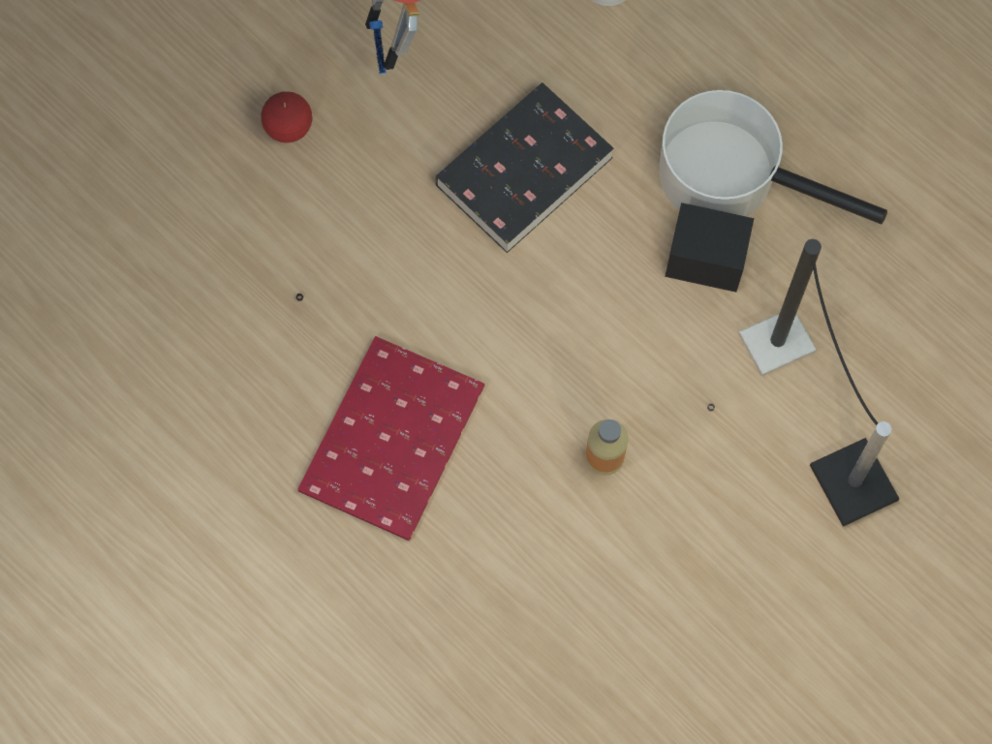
Is point (x=623, y=450) at less than 5 feet from the camera? Reply YES or NO.
NO
How far does the camera sit from the pot near (x=734, y=158) (feet)? Leave out the unit.
11.1
Looking at this photo, what's the depth of point (x=82, y=739) (feet)? Leave out the unit.
10.1
Please report the distance between the lens and the bottle near (x=606, y=447). Give it in feet. Leave out the unit.
10.2
How far is the bolt near (x=379, y=44) from me, looking through this camera (feet)? Leave out the unit.
10.9
Point (x=946, y=204) is how far from the camera (feet)? Leave out the unit.
11.0
Guess how far the book near (x=524, y=167) is from the lens. Give it in feet. Leave out the unit.
10.9
